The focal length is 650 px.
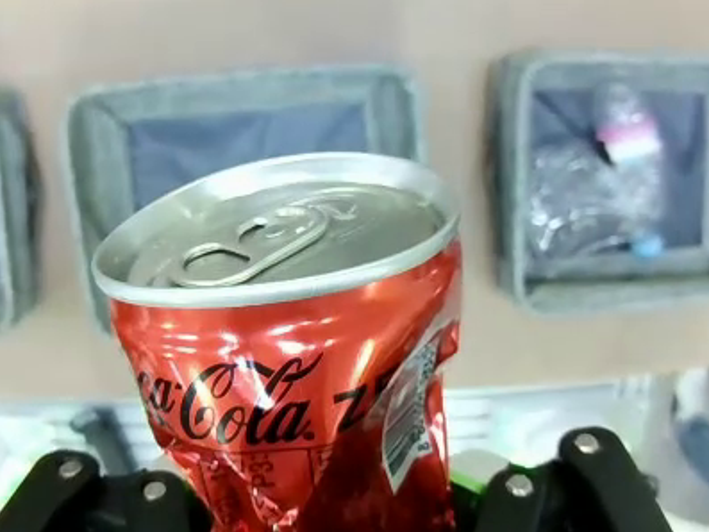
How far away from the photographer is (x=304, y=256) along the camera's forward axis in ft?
0.387

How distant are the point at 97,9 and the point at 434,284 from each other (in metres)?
0.537

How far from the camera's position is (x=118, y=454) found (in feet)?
2.576

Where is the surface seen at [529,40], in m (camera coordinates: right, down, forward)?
(0.165, -0.206, 0.570)

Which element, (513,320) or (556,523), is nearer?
(556,523)

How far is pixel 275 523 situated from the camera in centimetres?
10.4

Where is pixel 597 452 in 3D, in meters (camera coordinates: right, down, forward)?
(0.046, 0.035, 0.114)

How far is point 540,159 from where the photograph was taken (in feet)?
1.951

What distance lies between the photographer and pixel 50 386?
24.53 inches

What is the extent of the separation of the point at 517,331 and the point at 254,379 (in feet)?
1.911

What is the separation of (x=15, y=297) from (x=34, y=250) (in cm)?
7.0

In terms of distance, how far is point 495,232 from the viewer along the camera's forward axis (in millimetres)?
618

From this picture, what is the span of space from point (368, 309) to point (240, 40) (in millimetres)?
503

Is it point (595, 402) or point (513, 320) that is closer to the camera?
point (513, 320)

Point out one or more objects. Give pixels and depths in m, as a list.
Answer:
- dented red can (283, 349): 0.097 m

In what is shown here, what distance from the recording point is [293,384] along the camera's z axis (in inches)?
3.88

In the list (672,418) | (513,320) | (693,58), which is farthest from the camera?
(672,418)

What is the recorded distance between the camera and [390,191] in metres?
0.140
